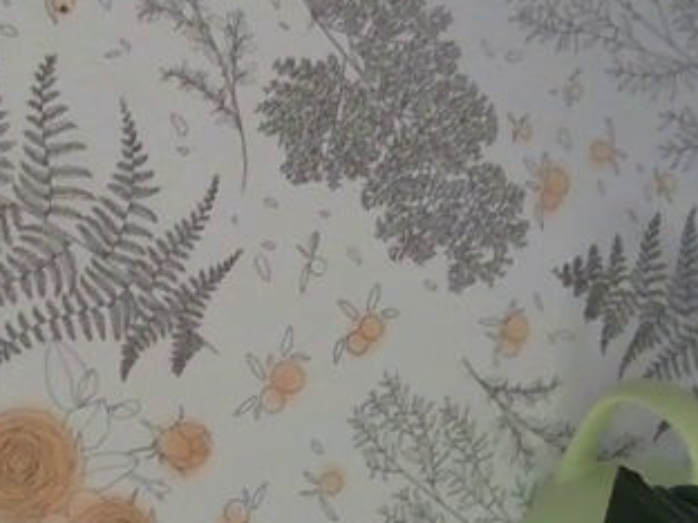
> So how far away from us is the point at x=692, y=215 in this picture?
(1) 16.7 in (2) 24.9 in
(1) 16.7 in
> Let me know the depth of the point at x=186, y=128.
(1) 26.4 in (2) 13.2 in
(2) 13.2 in
> Give me the range from the camera to the point at x=374, y=215.
(1) 14.4 in (2) 8.0 in (3) 26.1 in
(1) 14.4 in
> Compare the depth of the point at x=665, y=132 and the point at x=59, y=450; which is closer to the camera?
(1) the point at x=59, y=450 (2) the point at x=665, y=132
(1) the point at x=59, y=450
> Please report the distance between the lens and the point at x=515, y=358.
(1) 15.5 in (2) 4.5 in (3) 8.4 in (4) 2.5 in
(1) 15.5 in
> From this vantage point, how far off is the point at x=573, y=195?
(1) 25.7 in (2) 15.8 in
(2) 15.8 in
> Calculate the distance from the point at x=59, y=450 to the point at x=692, y=215.
(1) 2.6 in (2) 10.7 in (3) 4.2 in (4) 6.7 in
(2) 10.7 in
